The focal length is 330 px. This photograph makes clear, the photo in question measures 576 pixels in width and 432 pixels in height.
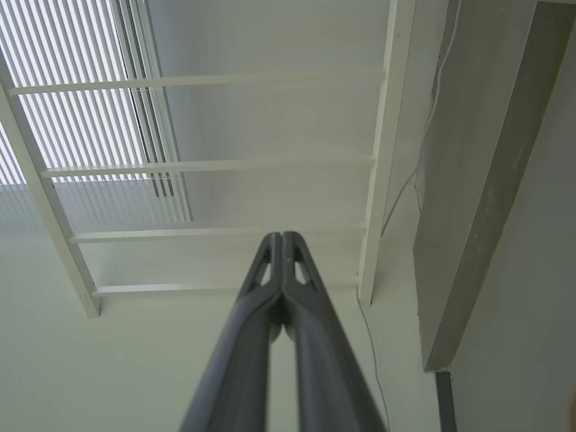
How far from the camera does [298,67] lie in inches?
34.91

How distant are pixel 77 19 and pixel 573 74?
926mm

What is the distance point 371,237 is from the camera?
892 mm

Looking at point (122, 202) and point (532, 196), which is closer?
point (532, 196)

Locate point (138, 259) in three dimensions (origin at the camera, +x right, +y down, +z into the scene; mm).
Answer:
(-472, 138, 1023)

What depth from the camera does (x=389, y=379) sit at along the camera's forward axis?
975mm

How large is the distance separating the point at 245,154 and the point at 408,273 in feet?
2.038

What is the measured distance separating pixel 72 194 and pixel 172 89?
0.422 m

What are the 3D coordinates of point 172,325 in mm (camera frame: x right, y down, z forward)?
(-350, 330, 985)

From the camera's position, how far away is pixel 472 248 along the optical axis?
752mm

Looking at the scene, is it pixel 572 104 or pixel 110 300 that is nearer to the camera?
pixel 572 104

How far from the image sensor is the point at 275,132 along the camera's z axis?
97.9 cm

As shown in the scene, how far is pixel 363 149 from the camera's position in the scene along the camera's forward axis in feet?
3.327

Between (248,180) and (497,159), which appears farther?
(248,180)

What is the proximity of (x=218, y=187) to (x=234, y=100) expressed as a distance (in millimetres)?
275

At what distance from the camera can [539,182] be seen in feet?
2.040

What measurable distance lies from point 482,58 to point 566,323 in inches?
19.94

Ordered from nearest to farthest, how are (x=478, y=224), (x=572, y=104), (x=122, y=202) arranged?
(x=572, y=104) < (x=478, y=224) < (x=122, y=202)

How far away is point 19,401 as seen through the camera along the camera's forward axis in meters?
0.908

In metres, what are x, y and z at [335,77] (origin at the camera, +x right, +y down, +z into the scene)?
(0.098, -0.289, 0.693)

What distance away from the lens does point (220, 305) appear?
3.309 ft

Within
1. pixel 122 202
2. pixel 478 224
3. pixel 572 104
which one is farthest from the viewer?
pixel 122 202

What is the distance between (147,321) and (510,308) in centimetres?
94.2
